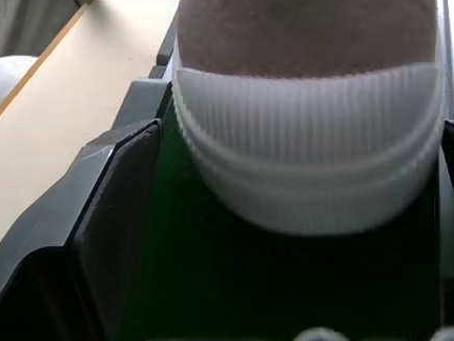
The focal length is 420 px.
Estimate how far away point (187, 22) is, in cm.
8.9
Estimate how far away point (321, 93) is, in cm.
7.4
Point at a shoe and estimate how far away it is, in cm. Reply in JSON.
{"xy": [310, 76], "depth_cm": 7.7}
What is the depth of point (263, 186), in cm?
8.4
